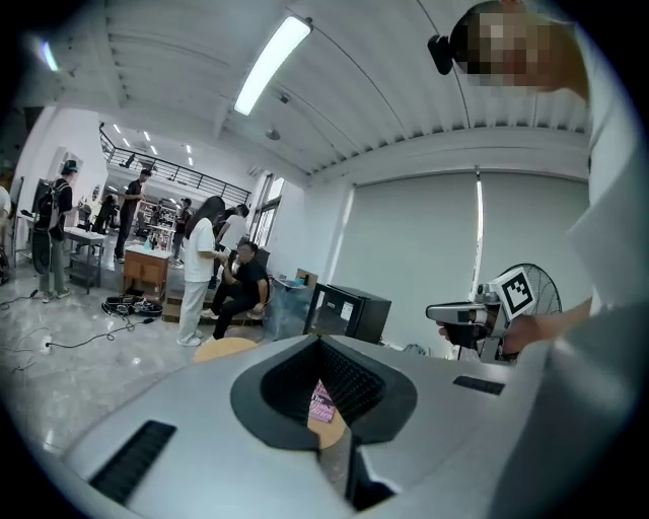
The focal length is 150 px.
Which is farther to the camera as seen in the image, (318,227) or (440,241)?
(318,227)

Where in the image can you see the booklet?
(321, 402)

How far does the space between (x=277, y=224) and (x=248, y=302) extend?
2652 millimetres

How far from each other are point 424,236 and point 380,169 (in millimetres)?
1111

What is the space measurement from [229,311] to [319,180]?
2.65 meters

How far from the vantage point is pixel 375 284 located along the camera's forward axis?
5.974 ft

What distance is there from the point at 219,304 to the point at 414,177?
3.05 meters

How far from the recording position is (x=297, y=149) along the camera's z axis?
2206 millimetres

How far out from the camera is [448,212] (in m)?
1.33

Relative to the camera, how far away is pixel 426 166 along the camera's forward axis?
1.47 metres

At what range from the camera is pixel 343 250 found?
2.30m

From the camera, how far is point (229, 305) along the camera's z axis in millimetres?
1467

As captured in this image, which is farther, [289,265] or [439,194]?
[289,265]

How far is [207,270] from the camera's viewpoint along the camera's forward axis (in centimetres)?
124.4

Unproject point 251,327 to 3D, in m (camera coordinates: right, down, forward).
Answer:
(-1.050, 1.031, 2.060)

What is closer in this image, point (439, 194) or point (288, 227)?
point (439, 194)

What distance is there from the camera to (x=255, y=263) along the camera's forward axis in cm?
177.3

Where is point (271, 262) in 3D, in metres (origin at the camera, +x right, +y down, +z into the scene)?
(-1.257, 0.074, 3.656)
